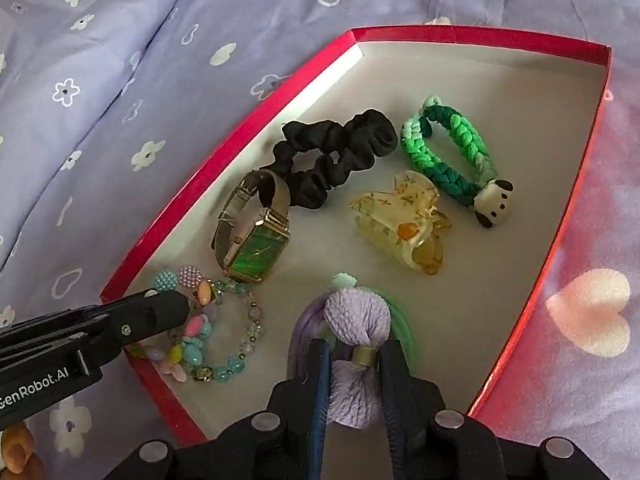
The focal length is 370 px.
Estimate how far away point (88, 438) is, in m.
0.160
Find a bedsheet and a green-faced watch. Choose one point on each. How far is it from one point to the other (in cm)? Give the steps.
Bedsheet: at (84, 56), depth ≈ 39.9 cm
Green-faced watch: at (248, 253), depth ≈ 17.6 cm
Gap across the image ≈ 46.8 cm
Depth gap = 39.9 - 17.6 = 22.3 cm
Straight-line distance = sqrt(gap across the image^2 + depth gap^2) = sqrt(46.8^2 + 22.3^2) = 51.8 cm
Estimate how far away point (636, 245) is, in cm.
12.0
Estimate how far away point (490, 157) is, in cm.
17.6
